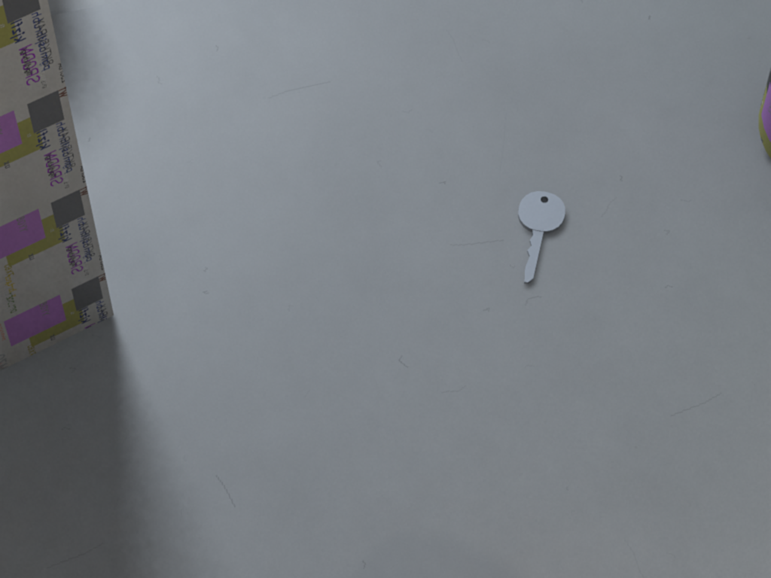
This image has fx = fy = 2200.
How far back from the lens is the key at <539, 223>?
[A] 2210 millimetres [B] 1566 millimetres [C] 787 millimetres [D] 1110 millimetres
[D]
In this picture, how far from the camera is pixel <583, 233>?
[A] 5477 millimetres [B] 3218 millimetres [C] 1111 millimetres [D] 1891 millimetres
[C]
Distance of pixel <86, 190> from camera < 430 millimetres?
[A] Yes [B] No
[B]
Estimate, in the real 3D scene, the distance from pixel <516, 391> to the key at <539, 223>.
[A] 178 millimetres [B] 95 millimetres
[B]
What is the depth value of pixel <746, 351>?
[A] 1749 millimetres [B] 1078 millimetres
[B]
please estimate depth for pixel <44, 309>
[A] 4109 millimetres [B] 1047 millimetres [C] 529 millimetres [D] 2074 millimetres
[B]
How far apart, point to point, are pixel <44, 309> and pixel <56, 30>?
[A] 194 millimetres [B] 91 millimetres
[A]
